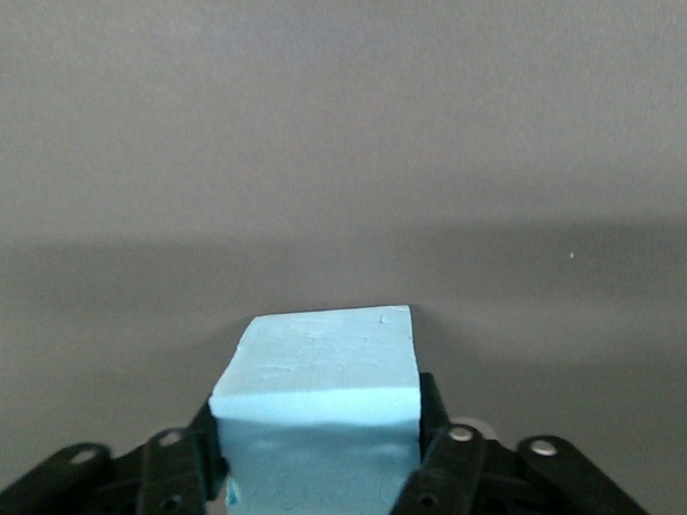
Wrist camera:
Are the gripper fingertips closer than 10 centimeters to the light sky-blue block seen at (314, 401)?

Yes

